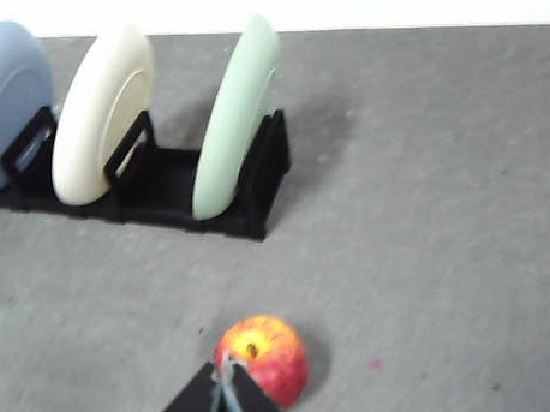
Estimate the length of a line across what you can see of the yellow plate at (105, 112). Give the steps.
Physical size ≈ 18.0 cm
Edges: (60, 198), (140, 31)
Size in the image = sqrt((140 - 60)^2 + (198 - 31)^2) = 185 px
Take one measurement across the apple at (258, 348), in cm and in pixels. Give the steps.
Physical size ≈ 7.2 cm
Edges: (227, 329), (307, 379)
Size in the image = sqrt((307 - 227)^2 + (379 - 329)^2) = 94 px
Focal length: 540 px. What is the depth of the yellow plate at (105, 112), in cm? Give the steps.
Depth = focal length * physical size / size in the image = 540 * 18.0 / 185 = 52.5 cm
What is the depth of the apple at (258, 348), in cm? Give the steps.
Depth = focal length * physical size / size in the image = 540 * 7.2 / 94 = 41.4 cm
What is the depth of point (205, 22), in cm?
82.4
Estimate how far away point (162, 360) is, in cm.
49.0
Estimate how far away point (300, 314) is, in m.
0.493
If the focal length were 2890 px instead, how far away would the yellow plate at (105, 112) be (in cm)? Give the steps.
Depth = focal length * physical size / size in the image = 2890 * 18.0 / 185 = 281.2 cm
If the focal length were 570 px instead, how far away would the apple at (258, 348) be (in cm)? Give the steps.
Depth = focal length * physical size / size in the image = 570 * 7.2 / 94 = 43.7 cm
